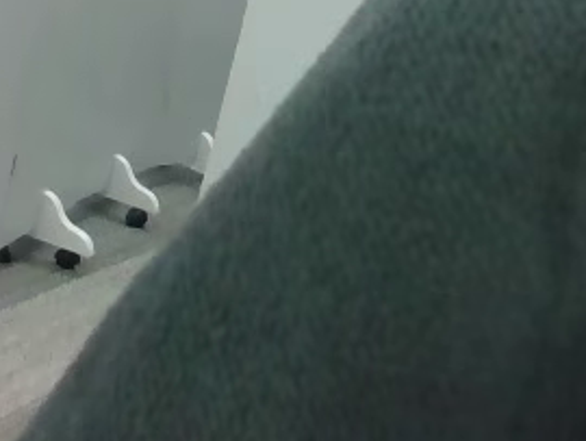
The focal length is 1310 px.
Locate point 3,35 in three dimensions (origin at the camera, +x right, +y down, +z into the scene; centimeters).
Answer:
(-45.7, -29.0, 204.9)

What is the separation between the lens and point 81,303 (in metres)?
2.226

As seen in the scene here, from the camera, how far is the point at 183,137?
279.7 centimetres

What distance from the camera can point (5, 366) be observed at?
197.7cm

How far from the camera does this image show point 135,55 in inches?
97.83

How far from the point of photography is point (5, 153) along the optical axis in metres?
2.171

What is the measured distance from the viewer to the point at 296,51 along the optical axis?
0.783 m

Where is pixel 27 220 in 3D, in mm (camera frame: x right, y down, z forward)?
(-469, 0, 2316)

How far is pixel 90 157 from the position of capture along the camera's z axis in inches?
96.72

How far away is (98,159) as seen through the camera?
8.192 ft

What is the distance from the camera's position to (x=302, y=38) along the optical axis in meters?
0.778
